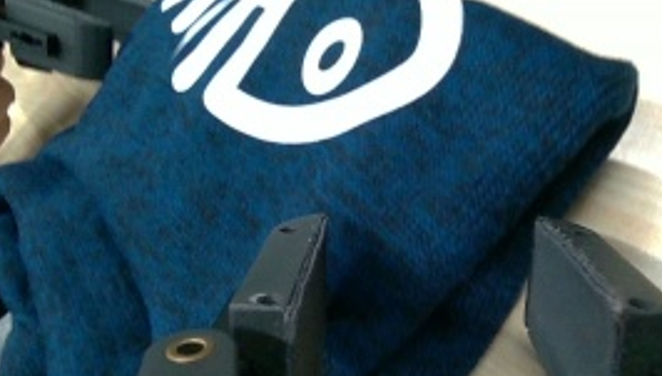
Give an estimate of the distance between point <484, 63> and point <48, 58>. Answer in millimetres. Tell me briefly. Looks like 184 mm.
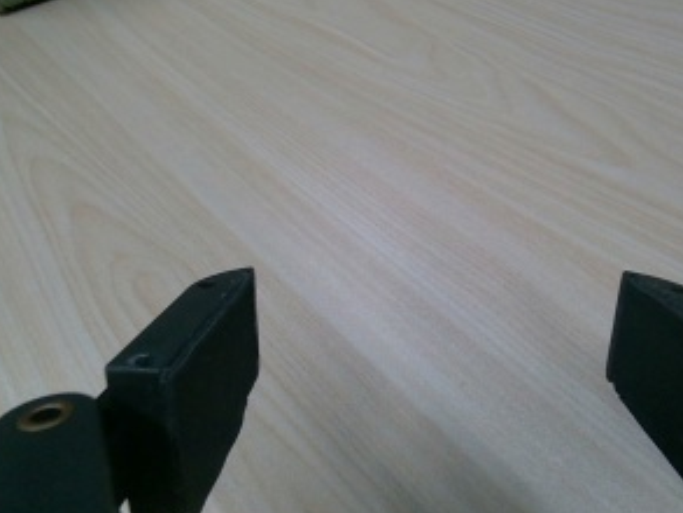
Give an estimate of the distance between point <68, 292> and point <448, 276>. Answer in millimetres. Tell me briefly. Looks like 133 mm.
